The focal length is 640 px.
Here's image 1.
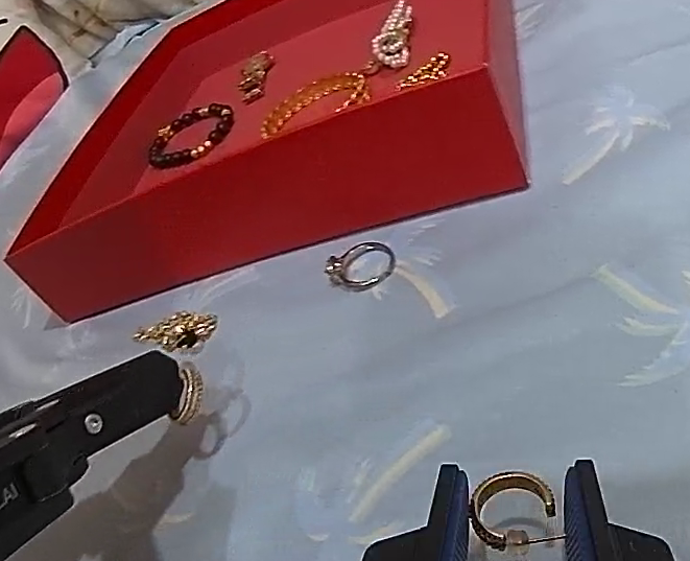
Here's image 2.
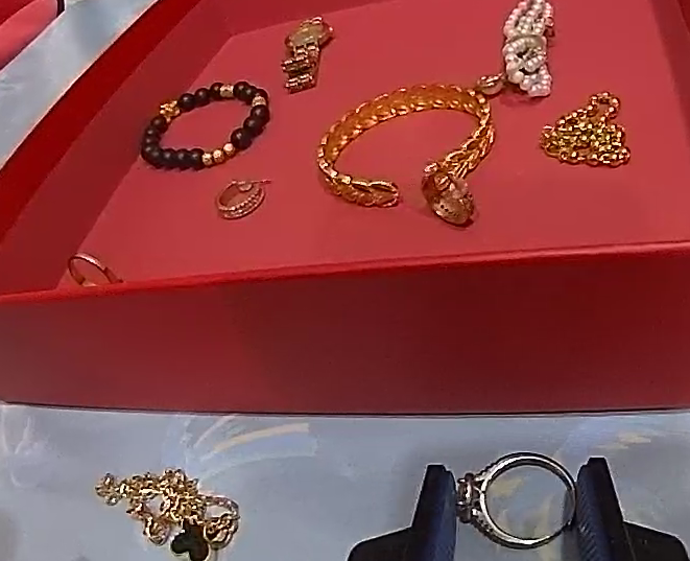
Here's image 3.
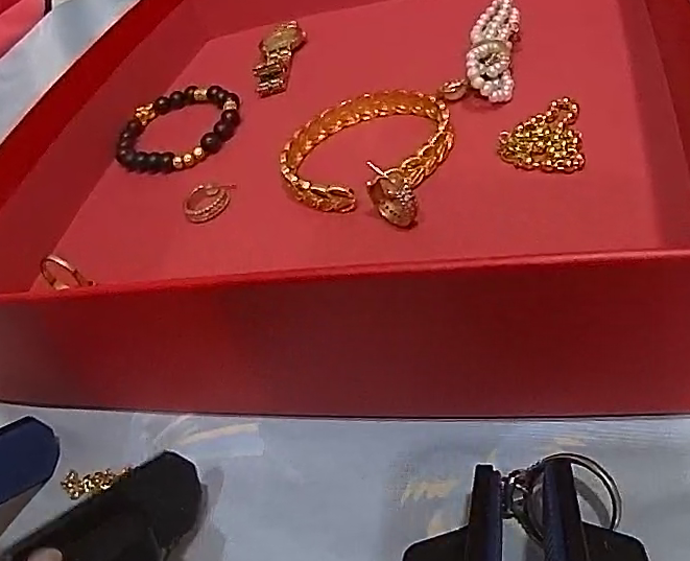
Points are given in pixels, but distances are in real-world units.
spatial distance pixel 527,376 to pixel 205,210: 139mm.
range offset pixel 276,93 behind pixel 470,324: 159mm.
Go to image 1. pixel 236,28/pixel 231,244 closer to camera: Pixel 231,244.
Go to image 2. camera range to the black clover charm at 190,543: 138mm.
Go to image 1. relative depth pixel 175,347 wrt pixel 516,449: 98mm.
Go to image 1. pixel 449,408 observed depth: 169mm.
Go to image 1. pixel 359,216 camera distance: 236mm.
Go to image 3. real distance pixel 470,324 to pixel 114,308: 75mm.
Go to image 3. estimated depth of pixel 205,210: 221mm.
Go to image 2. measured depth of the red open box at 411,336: 118mm.
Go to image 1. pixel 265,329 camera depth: 230mm.
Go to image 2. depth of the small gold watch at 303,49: 287mm.
